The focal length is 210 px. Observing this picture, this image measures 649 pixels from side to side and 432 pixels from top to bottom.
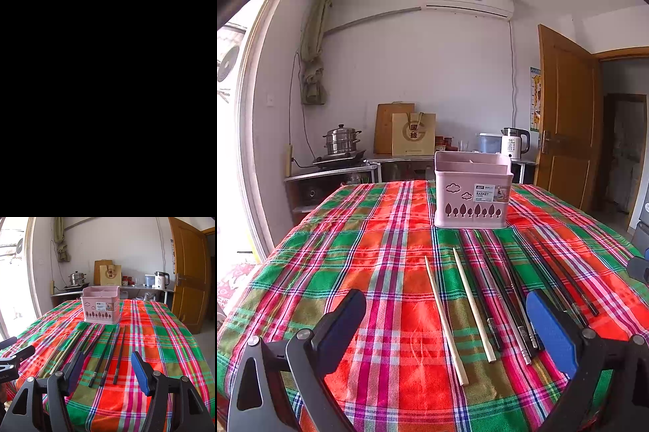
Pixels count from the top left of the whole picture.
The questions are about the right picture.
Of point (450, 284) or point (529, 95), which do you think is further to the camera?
point (529, 95)

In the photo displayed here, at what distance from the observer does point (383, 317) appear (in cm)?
19.4

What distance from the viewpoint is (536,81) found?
147.8 cm

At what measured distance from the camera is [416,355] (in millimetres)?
152

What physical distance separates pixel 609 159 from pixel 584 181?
5.862 ft

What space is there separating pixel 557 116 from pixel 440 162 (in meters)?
1.411

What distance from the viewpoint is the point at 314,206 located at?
133.1cm

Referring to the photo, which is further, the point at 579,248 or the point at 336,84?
the point at 336,84

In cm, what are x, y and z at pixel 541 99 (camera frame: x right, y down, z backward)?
(77.9, -89.5, -118.6)

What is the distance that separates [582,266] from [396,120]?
140.0cm

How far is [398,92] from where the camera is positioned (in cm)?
149.7

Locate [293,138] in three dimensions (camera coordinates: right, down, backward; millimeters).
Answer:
(-1078, -620, -1223)

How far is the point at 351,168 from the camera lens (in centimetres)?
121.8

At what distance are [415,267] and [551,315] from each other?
225 millimetres

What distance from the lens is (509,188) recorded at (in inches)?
14.36

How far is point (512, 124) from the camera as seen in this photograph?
1.651 m

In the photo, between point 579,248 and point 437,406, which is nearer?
point 437,406
